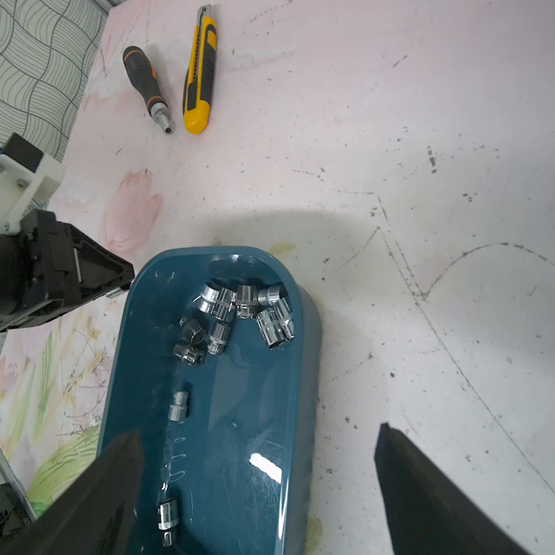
Q: From the tips of the fingers, how far forward along the approach axis is the yellow utility knife at (201, 66)?
(A) 70 centimeters (B) 35 centimeters
A: (B)
Q: Could you tell me how far to the left or right the yellow utility knife at (201, 66) is from the fingers?
(A) 6 centimeters right (B) 6 centimeters left
A: (B)
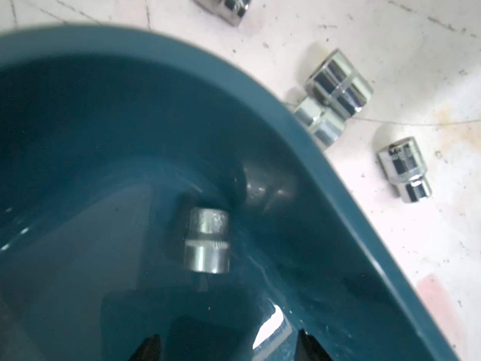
Q: From the tips of the fingers, how far forward along the approach axis is the small chrome socket at (400, 157)?
(A) 4 centimeters (B) 6 centimeters (C) 3 centimeters (D) 9 centimeters
A: (B)
Q: Could you tell me how far to the left or right the small chrome socket at (400, 157) is from the fingers?
(A) 8 centimeters left (B) 8 centimeters right
A: (B)
